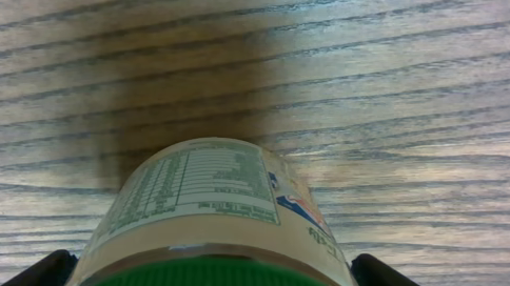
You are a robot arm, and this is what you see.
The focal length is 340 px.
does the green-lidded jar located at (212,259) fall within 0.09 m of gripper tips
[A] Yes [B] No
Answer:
A
